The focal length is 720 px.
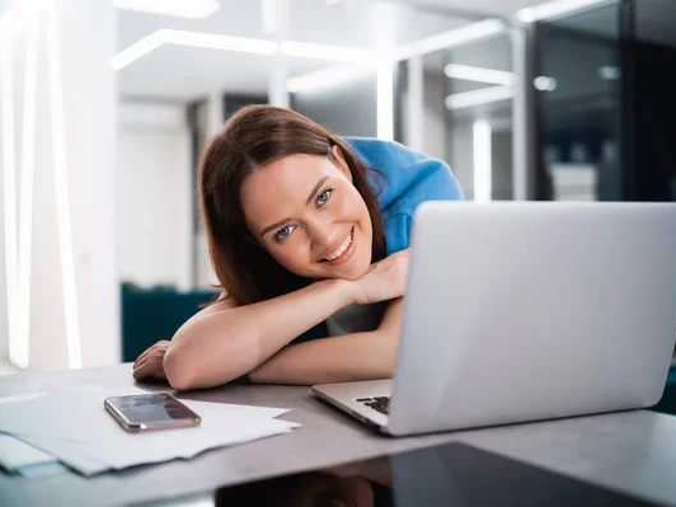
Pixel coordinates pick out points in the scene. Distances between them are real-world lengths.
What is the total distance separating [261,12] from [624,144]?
3.02m

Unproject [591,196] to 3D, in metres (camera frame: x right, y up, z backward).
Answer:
(2.18, 0.49, -6.18)

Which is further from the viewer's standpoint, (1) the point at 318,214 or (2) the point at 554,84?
(2) the point at 554,84

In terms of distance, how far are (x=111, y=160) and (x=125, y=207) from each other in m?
4.39

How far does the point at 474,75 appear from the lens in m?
6.23

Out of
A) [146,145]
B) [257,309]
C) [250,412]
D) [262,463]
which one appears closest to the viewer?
[262,463]

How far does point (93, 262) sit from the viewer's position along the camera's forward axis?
434cm

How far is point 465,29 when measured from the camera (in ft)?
19.6

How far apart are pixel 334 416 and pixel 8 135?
584 centimetres

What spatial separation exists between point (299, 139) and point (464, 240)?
2.05 ft

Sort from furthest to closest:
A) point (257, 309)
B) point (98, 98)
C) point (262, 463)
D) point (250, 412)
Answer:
point (98, 98)
point (257, 309)
point (250, 412)
point (262, 463)

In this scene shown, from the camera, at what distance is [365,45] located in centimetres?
575

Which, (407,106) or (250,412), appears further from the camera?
(407,106)

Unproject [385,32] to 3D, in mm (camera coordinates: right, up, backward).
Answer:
(374, 1734, -5650)

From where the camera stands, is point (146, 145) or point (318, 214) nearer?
point (318, 214)

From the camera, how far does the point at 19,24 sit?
18.9ft

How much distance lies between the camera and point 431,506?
0.62m

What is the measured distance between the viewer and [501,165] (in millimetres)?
6215

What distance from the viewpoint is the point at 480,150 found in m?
6.24

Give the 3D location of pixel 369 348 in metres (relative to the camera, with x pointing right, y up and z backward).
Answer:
(0.05, -0.15, -1.17)

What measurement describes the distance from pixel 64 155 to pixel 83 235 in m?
0.49

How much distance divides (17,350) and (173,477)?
5.69m

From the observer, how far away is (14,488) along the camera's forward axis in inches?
27.1
